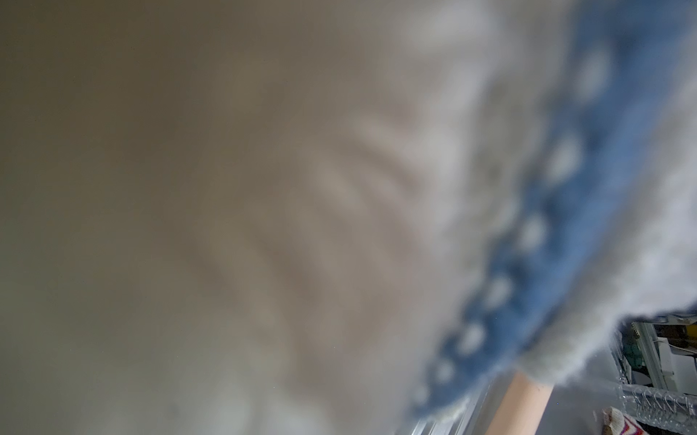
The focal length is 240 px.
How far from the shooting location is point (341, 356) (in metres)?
0.129

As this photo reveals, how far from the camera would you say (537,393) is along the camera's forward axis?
0.255 metres

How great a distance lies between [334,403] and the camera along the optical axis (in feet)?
0.242
